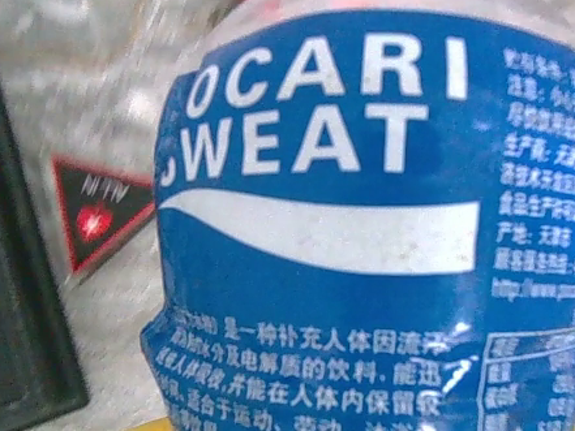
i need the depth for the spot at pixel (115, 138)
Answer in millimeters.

260

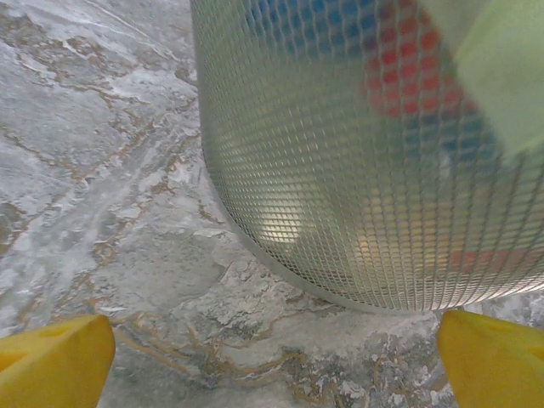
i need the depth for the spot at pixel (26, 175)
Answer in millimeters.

174

